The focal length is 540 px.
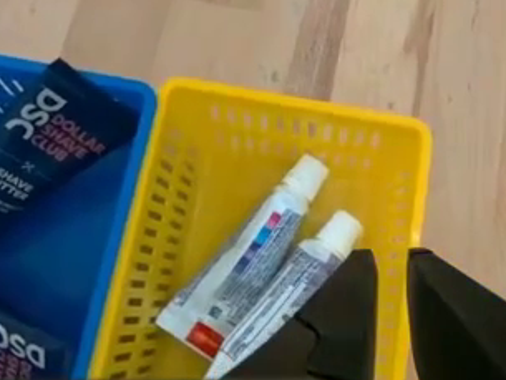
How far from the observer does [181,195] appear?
25.5 centimetres

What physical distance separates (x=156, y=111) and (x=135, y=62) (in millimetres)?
80

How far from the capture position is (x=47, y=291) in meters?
0.268

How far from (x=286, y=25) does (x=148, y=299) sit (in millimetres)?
156

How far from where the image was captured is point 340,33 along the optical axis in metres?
0.285

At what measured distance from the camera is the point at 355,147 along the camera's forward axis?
9.29 inches

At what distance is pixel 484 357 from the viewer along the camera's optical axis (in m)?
0.061

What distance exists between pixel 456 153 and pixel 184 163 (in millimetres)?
137

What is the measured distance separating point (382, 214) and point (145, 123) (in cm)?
11.3

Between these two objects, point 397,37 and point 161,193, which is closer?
point 161,193

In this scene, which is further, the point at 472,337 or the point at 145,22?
the point at 145,22

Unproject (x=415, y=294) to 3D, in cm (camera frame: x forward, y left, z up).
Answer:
(9.2, -2.9, -1.8)

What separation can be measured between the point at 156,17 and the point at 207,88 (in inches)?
3.70

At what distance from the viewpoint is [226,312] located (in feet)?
0.802

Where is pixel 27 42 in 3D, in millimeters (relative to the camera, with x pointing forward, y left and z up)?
(294, 114, 76)

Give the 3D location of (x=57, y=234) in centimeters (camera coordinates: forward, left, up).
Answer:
(27.4, 9.2, -2.1)

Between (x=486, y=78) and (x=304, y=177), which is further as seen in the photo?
(x=486, y=78)

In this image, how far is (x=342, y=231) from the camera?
0.243 metres

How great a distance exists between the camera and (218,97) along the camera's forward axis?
0.222m

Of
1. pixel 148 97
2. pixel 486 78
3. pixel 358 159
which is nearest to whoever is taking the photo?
pixel 148 97

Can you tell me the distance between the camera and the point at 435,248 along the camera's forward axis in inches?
10.17

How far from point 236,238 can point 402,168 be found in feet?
0.264

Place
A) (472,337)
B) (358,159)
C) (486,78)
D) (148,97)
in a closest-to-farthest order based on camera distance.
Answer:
(472,337)
(148,97)
(358,159)
(486,78)
